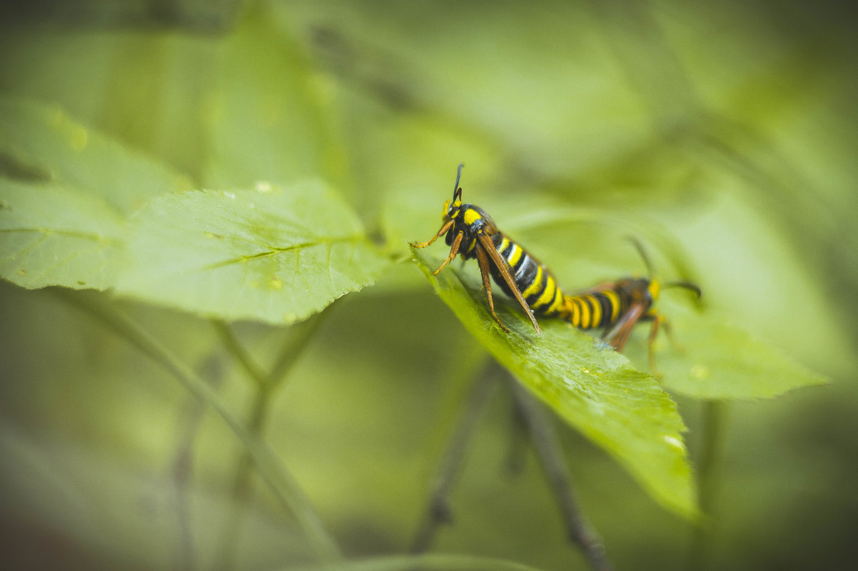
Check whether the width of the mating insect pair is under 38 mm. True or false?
True.

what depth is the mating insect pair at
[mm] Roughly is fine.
127 mm.

